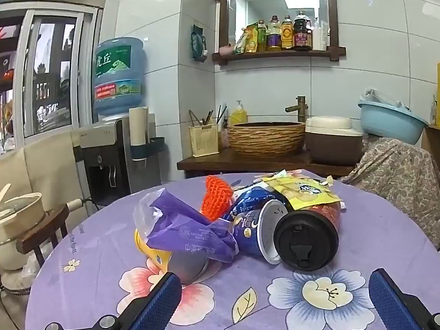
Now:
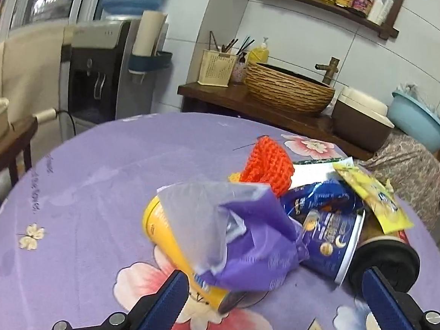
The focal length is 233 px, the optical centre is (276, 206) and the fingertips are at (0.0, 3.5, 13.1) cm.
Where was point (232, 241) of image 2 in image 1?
[157, 221]
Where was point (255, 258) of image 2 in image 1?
[168, 228]
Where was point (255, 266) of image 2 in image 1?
[169, 233]
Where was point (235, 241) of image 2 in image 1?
[159, 221]
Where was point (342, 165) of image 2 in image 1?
[273, 177]
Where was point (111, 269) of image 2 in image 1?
[119, 273]
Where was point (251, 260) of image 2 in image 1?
[166, 230]
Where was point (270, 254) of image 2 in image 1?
[180, 227]
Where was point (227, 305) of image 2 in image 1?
[186, 281]
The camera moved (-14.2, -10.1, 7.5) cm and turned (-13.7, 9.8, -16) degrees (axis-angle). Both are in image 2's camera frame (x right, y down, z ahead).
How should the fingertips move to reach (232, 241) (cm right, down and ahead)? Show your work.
Match in image 1: (157, 221)
Lens distortion: too large to triangulate
Depth by eye: about 13.5 cm
Right of the camera = (x - centre x) * depth / focal length = (232 - 276) * 13.5 / 233 = -2.5 cm
Down from the camera = (y - centre y) * depth / focal length = (241 - 206) * 13.5 / 233 = 2.0 cm
From the fingertips = (right, down, depth) - fingertips = (-2.5, 2.0, 13.5) - (0.0, 3.5, 13.1) = (-2.5, -1.5, 0.4) cm
Between the fingers? maybe
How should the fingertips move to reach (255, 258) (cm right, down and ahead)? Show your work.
Match in image 1: (168, 228)
Lens distortion: too large to triangulate
Depth by eye: about 14.0 cm
Right of the camera = (x - centre x) * depth / focal length = (255 - 276) * 14.0 / 233 = -1.3 cm
Down from the camera = (y - centre y) * depth / focal length = (258 - 206) * 14.0 / 233 = 3.1 cm
From the fingertips = (right, down, depth) - fingertips = (-1.3, 3.1, 14.0) - (0.0, 3.5, 13.1) = (-1.3, -0.4, 0.9) cm
Between the fingers? maybe
